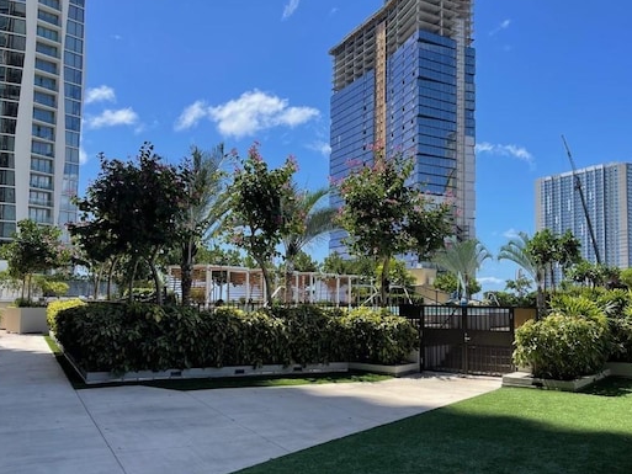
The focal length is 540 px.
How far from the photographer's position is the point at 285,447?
5.87 m

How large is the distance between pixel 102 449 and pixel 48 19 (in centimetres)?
8627

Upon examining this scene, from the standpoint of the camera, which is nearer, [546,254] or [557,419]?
[557,419]

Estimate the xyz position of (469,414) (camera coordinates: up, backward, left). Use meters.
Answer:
(-2.54, -7.68, -2.21)

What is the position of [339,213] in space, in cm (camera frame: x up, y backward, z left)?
(68, -1590, -69)

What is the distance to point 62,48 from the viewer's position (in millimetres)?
78046

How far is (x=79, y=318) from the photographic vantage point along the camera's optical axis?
1022 cm

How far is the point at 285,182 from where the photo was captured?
13.6m

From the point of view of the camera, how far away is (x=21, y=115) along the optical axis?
73.1 m

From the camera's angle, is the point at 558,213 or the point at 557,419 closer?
the point at 557,419

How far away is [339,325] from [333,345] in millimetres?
492

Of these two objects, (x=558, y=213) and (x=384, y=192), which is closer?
(x=384, y=192)

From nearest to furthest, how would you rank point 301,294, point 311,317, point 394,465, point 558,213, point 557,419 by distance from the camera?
point 394,465
point 557,419
point 311,317
point 301,294
point 558,213

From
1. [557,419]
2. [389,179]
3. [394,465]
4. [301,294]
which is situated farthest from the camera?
[301,294]

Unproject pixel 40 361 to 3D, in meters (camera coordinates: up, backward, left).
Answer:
(-3.01, -13.06, 6.66)

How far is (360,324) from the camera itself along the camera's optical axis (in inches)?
506

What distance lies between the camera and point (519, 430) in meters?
6.62

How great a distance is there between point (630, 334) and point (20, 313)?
75.2 feet

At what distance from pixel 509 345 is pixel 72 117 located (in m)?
80.8

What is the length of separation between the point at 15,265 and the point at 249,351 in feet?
55.2

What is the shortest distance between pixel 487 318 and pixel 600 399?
3.89m

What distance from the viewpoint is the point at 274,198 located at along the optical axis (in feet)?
44.1

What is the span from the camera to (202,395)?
29.2 feet
